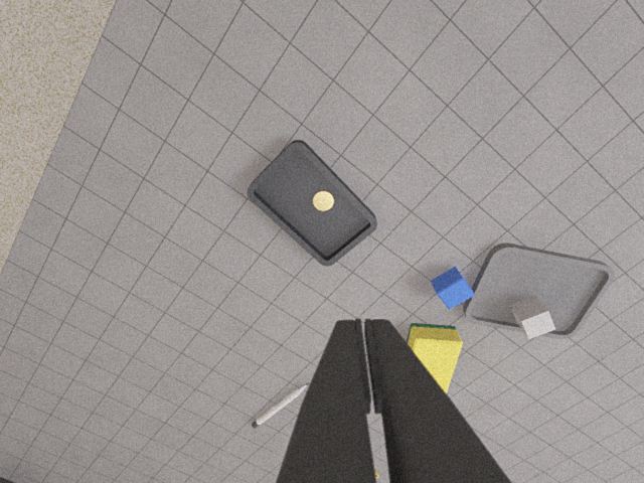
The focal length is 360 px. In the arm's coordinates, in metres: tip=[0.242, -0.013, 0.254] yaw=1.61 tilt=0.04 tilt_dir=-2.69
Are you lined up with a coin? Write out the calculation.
Coin: pixel (323, 200)
Spot straight below the gripper: (342, 144)
Offset right in the image ~ -0.019 m
Offset up in the image ~ -0.057 m
Image right, in the arm's axes = (cos(yaw), sin(yaw)) = (cos(1.61), sin(1.61)) = (-0.039, 0.999)
Image up, in the arm's axes = (-sin(yaw), cos(yaw)) = (-0.999, -0.039)
Move = offset right * image right + offset up * image up = -0.019 * (-0.039, 0.999) + (-0.057) * (-0.999, -0.039) = (0.058, -0.017) m
New position = tip + move = (0.242, -0.013) + (0.058, -0.017) = (0.300, -0.030) m
Length of the move = sqrt(0.058**2 + (-0.017)**2) = 0.060 m
Lined up (within 0.02 m)? 0.060 >= 0.02, so no
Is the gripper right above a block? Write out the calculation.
Block: pixel (452, 288)
Spot straight below the gripper: (342, 144)
Offset right in the image ~ 0.121 m
Offset up in the image ~ -0.152 m
Image right, in the arm's axes = (cos(yaw), sin(yaw)) = (cos(1.61), sin(1.61)) = (-0.039, 0.999)
Image up, in the arm's axes = (-sin(yaw), cos(yaw)) = (-0.999, -0.039)
Move = offset right * image right + offset up * image up = 0.121 * (-0.039, 0.999) + (-0.152) * (-0.999, -0.039) = (0.147, 0.127) m
New position = tip + move = (0.242, -0.013) + (0.147, 0.127) = (0.389, 0.114) m
Length of the move = sqrt(0.147**2 + 0.127**2) = 0.194 m
Lined up (within 0.02 m)? 0.194 >= 0.02, so no
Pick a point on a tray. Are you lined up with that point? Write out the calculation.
Tray: pixel (296, 207)
Spot straight below the gripper: (342, 144)
Offset right in the image ~ -0.048 m
Offset up in the image ~ -0.065 m
Image right, in the arm's axes = (cos(yaw), sin(yaw)) = (cos(1.61), sin(1.61)) = (-0.039, 0.999)
Image up, in the arm's axes = (-sin(yaw), cos(yaw)) = (-0.999, -0.039)
Move = offset right * image right + offset up * image up = -0.048 * (-0.039, 0.999) + (-0.065) * (-0.999, -0.039) = (0.067, -0.045) m
New position = tip + move = (0.242, -0.013) + (0.067, -0.045) = (0.309, -0.058) m
Length of the move = sqrt(0.067**2 + (-0.045)**2) = 0.081 m
Lined up (within 0.02 m)? 0.081 >= 0.02, so no
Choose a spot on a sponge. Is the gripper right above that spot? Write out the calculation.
Sponge: pixel (436, 349)
Spot straight below the gripper: (342, 144)
Offset right in the image ~ 0.113 m
Offset up in the image ~ -0.238 m
Image right, in the arm's axes = (cos(yaw), sin(yaw)) = (cos(1.61), sin(1.61)) = (-0.039, 0.999)
Image up, in the arm's axes = (-sin(yaw), cos(yaw)) = (-0.999, -0.039)
Move = offset right * image right + offset up * image up = 0.113 * (-0.039, 0.999) + (-0.238) * (-0.999, -0.039) = (0.233, 0.122) m
New position = tip + move = (0.242, -0.013) + (0.233, 0.122) = (0.475, 0.109) m
Length of the move = sqrt(0.233**2 + 0.122**2) = 0.263 m
Lined up (within 0.02 m)? 0.263 >= 0.02, so no
